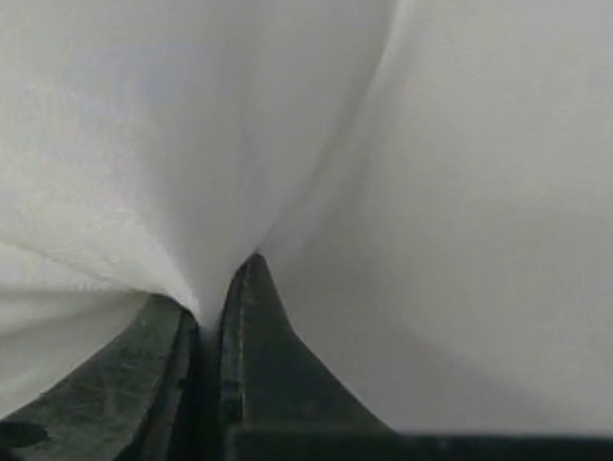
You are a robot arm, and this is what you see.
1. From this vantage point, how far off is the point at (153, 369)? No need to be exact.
About 9 cm.
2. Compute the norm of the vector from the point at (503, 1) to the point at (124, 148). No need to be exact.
About 11 cm.
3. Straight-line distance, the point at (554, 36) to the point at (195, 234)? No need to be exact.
About 12 cm.
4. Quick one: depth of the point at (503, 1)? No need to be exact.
About 22 cm.
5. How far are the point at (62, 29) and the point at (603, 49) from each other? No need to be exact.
About 13 cm.
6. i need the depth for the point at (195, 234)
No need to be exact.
About 14 cm.
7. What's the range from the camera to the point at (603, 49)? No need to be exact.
About 22 cm.
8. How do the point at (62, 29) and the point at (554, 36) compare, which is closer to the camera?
The point at (62, 29).
